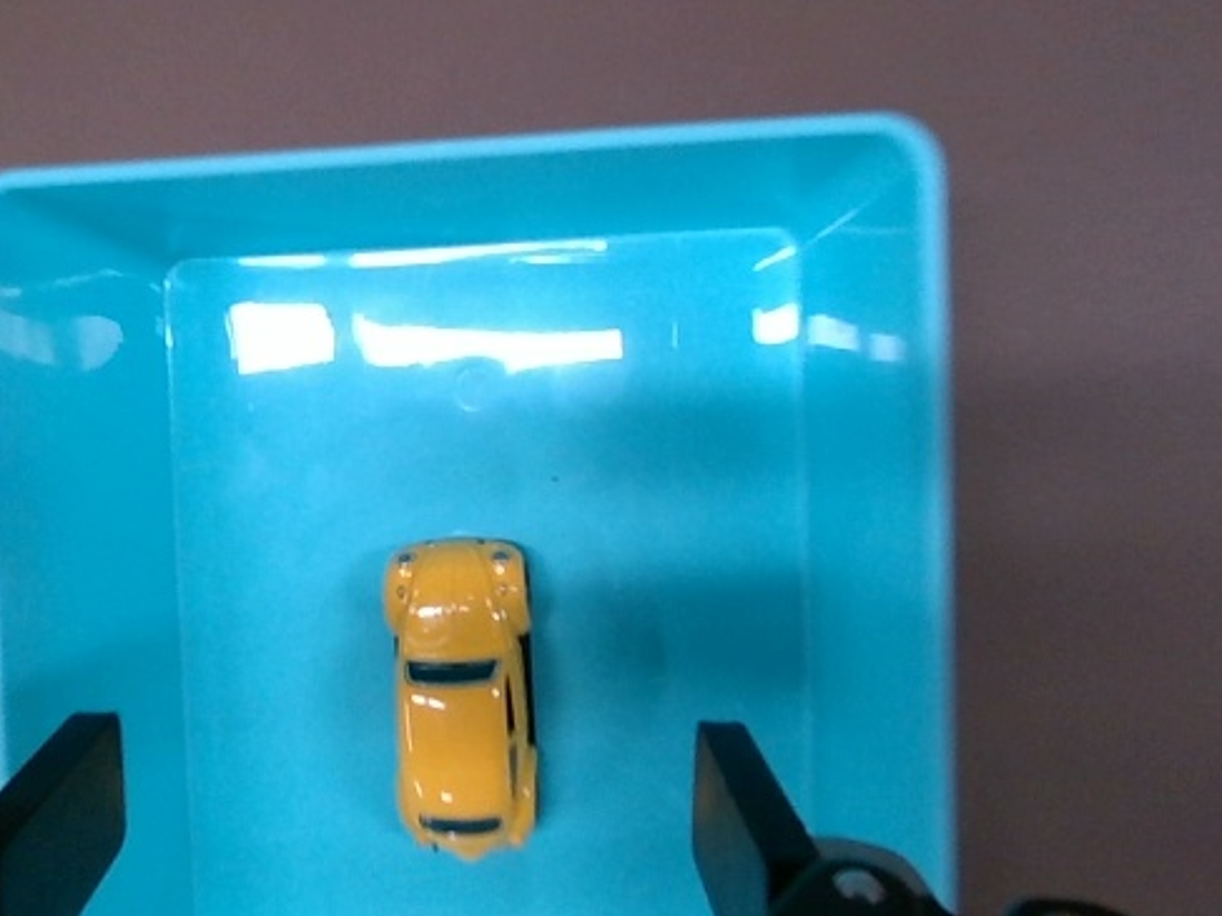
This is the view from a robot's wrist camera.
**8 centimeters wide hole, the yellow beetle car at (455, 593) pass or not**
yes

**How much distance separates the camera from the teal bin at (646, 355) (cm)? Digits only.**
33.2

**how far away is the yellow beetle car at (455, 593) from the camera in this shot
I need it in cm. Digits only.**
31.9

